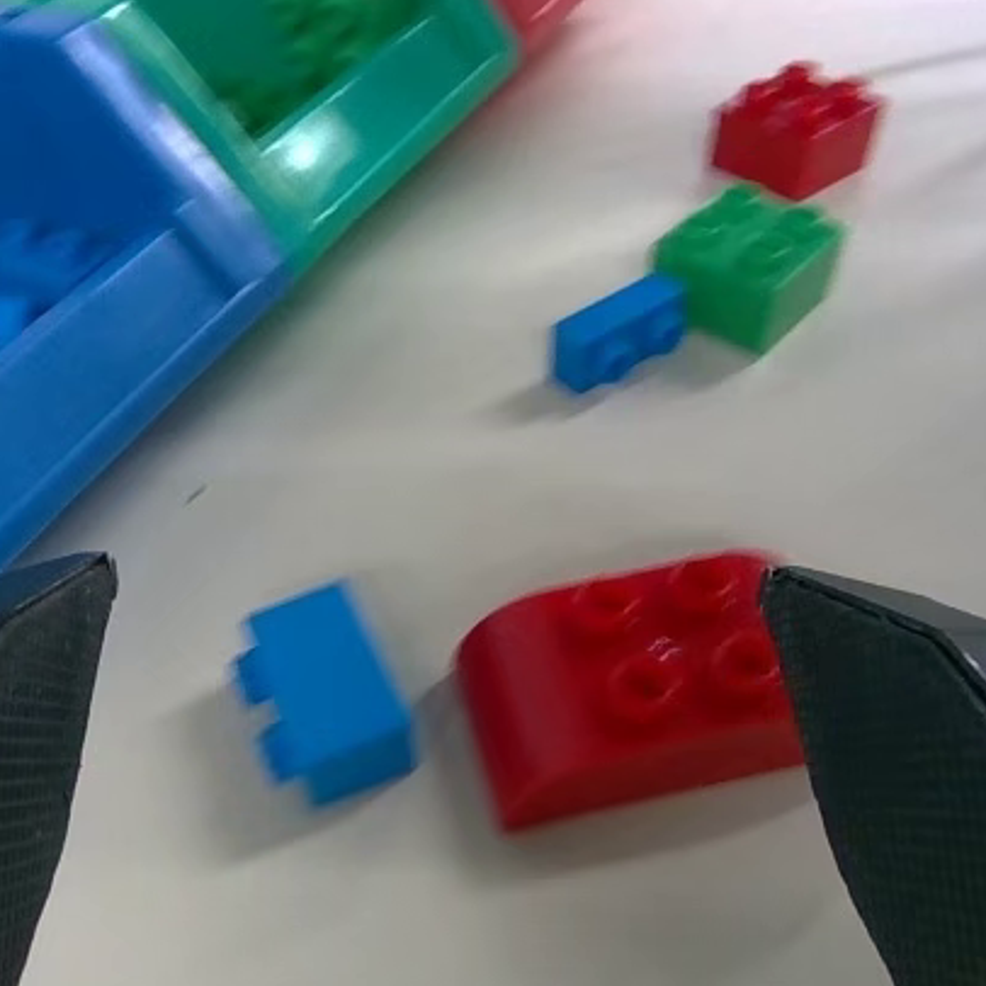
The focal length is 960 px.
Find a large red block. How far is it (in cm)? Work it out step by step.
Pixel: (639, 678)
Opposite edges: (603, 575), (654, 798)
Size in pixels = √((654 − 603)² + (798 − 575)²) = 229 px
Physical size ≈ 3.5 cm
Depth = focal length × physical size / size in pixels = 960 × 3.5 / 229 = 14.7 cm
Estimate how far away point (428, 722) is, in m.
0.161
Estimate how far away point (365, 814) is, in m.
0.151
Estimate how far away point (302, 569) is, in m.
0.188
